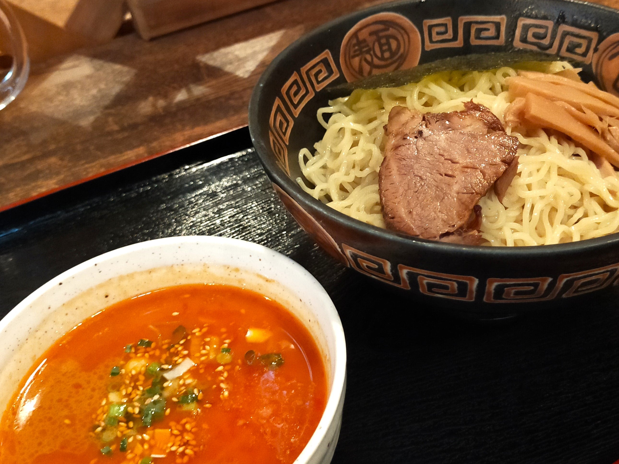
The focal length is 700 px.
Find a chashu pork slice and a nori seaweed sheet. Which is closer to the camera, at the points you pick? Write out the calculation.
Chashu pork slice: at (440, 167), depth ≈ 29.4 cm
Nori seaweed sheet: at (440, 67), depth ≈ 35.5 cm
Depths: 29.4 < 35.5
Answer: chashu pork slice
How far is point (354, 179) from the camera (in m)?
0.32
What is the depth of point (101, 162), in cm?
42.6
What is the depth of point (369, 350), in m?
0.29
